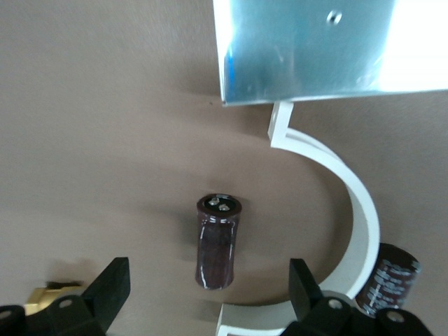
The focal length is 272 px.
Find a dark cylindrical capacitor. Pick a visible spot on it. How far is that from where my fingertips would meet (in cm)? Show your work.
Where the fingertips would meet: at (209, 273), depth: about 16.4 cm
Dark cylindrical capacitor: at (217, 242), depth: about 17.6 cm
Ahead = object depth - fingertip depth = 17.6 - 16.4 = 1.2 cm
Right of the fingertips: about 0.5 cm
Down from the fingertips: about -1.6 cm
Total distance = sqrt(ahead^2 + right^2 + down^2) = sqrt(1.2^2 + 0.5^2 + (-1.6)^2) = 2.1 cm
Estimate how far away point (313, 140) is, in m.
0.17
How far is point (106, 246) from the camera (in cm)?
21.3
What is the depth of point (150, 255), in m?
0.21
